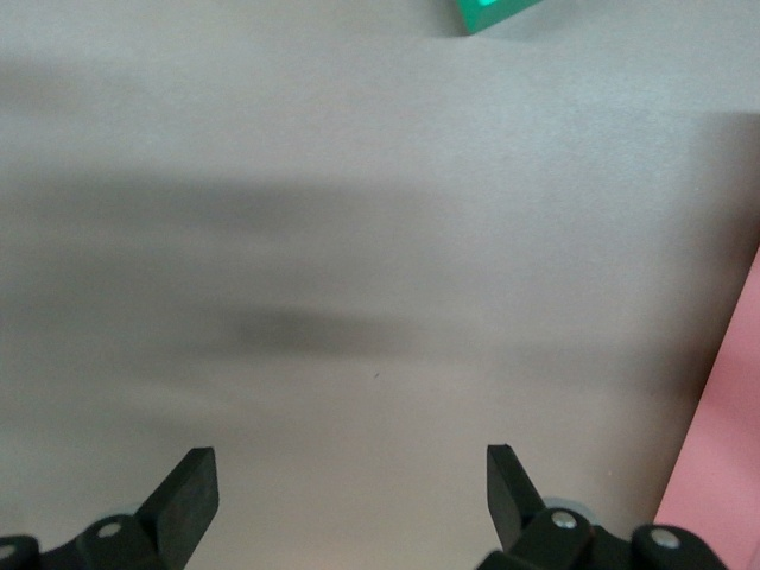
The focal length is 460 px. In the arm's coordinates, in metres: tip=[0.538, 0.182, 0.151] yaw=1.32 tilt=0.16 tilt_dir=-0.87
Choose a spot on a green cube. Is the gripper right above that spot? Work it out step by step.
Green cube: at (481, 20)
Spot straight below the gripper: (385, 319)
Error right in the image ≈ 0.055 m
Error up in the image ≈ 0.174 m
Image right, in the arm's axes = (cos(yaw), sin(yaw)) = (cos(1.32), sin(1.32)) = (0.248, 0.969)
Image up, in the arm's axes = (-sin(yaw), cos(yaw)) = (-0.969, 0.248)
Move = error right × image right + error up × image up = 0.055 × (0.248, 0.969) + 0.174 × (-0.969, 0.248) = (-0.155, 0.096) m
Target = tip + move = (0.538, 0.182) + (-0.155, 0.096) = (0.383, 0.278) m
Length of the move = √((-0.155)² + 0.096²) = 0.182 m
Lined up (within 0.02 m)? 0.182 ≥ 0.02, so no
